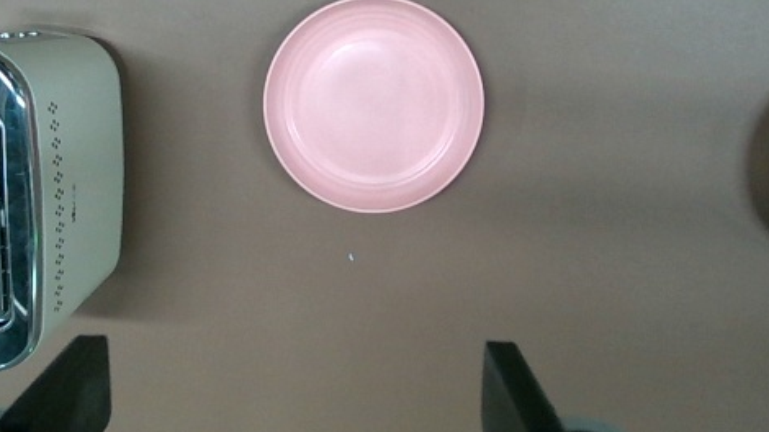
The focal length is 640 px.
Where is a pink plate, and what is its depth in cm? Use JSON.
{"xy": [372, 105], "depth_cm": 59.5}
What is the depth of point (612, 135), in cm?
58.6
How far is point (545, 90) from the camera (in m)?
0.583
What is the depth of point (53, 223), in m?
0.476
